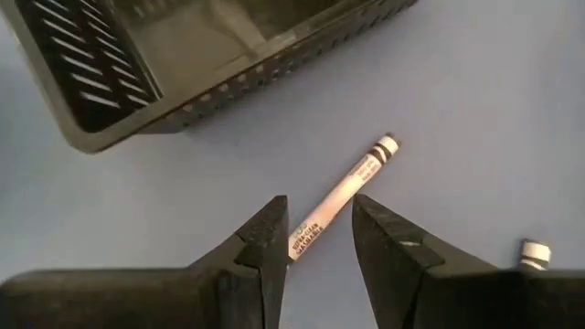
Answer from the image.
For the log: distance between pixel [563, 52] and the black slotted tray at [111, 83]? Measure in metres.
0.200 m

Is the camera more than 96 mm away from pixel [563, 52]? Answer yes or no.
yes

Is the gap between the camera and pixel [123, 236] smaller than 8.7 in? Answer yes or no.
yes

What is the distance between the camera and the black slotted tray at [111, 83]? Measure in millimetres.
104 mm

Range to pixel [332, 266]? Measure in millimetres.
127 mm

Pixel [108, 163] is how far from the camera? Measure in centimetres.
13.3 cm

